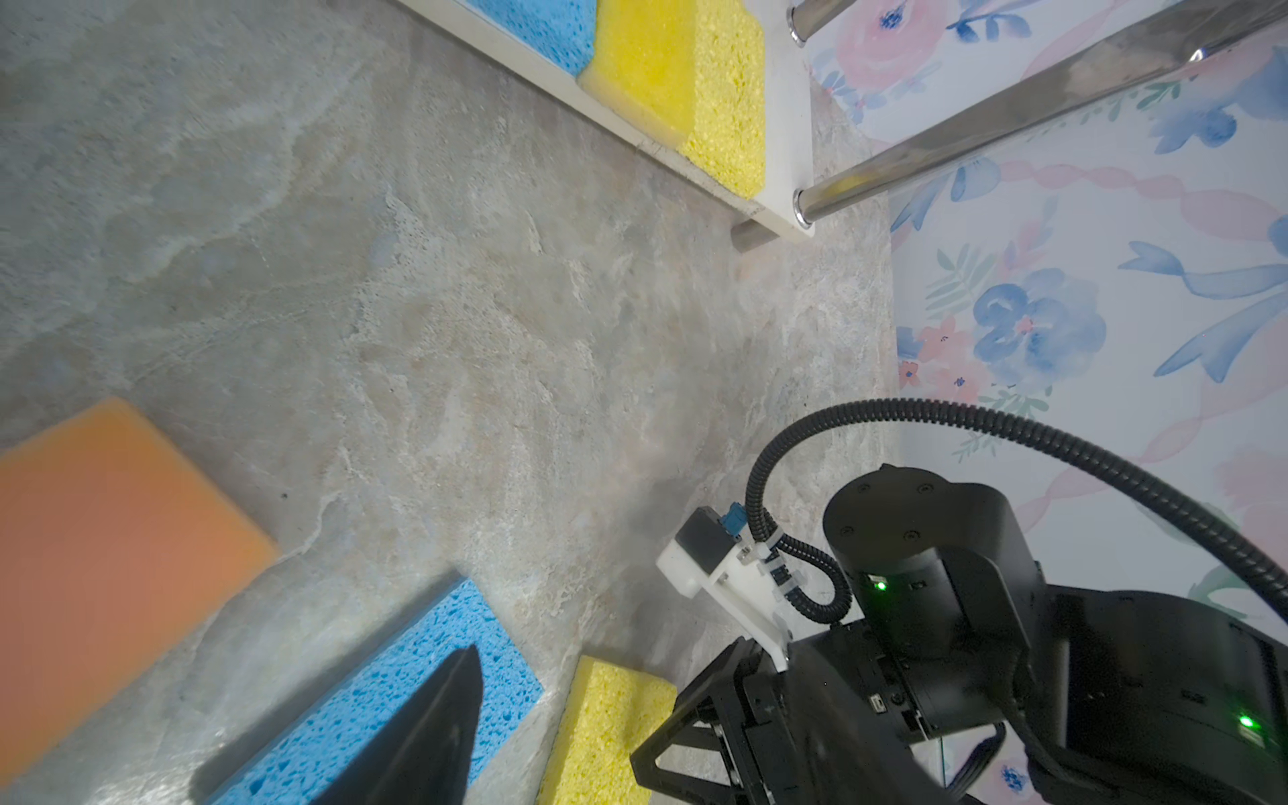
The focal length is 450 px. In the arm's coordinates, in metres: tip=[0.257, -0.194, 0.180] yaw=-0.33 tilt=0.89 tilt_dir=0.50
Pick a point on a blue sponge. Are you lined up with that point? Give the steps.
Blue sponge: pixel (306, 759)
Going straight down, the gripper lands at: (406, 567)
Error right in the image ≈ -0.038 m
Error up in the image ≈ -0.063 m
Image right, in the arm's axes = (cos(yaw), sin(yaw)) = (cos(-0.33), sin(-0.33)) = (0.946, -0.324)
Image up, in the arm's axes = (-sin(yaw), cos(yaw)) = (0.324, 0.946)
Move = error right × image right + error up × image up = -0.038 × (0.946, -0.324) + (-0.063) × (0.324, 0.946) = (-0.056, -0.047) m
Target = tip + move = (0.257, -0.194) + (-0.056, -0.047) = (0.201, -0.241) m
Distance to move = √((-0.056)² + (-0.047)²) = 0.073 m
Lined up (within 0.02 m)? 0.073 ≥ 0.02, so no
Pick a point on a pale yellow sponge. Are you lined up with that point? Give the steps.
Pale yellow sponge: pixel (637, 76)
Going straight down, the gripper lands at: (406, 567)
Error right in the image ≈ 0.075 m
Error up in the image ≈ 0.236 m
Image right, in the arm's axes = (cos(yaw), sin(yaw)) = (cos(-0.33), sin(-0.33)) = (0.946, -0.324)
Image up, in the arm's axes = (-sin(yaw), cos(yaw)) = (0.324, 0.946)
Move = error right × image right + error up × image up = 0.075 × (0.946, -0.324) + 0.236 × (0.324, 0.946) = (0.147, 0.199) m
Target = tip + move = (0.257, -0.194) + (0.147, 0.199) = (0.404, 0.005) m
Distance to move = √(0.147² + 0.199²) = 0.247 m
Lined up (within 0.02 m)? 0.247 ≥ 0.02, so no
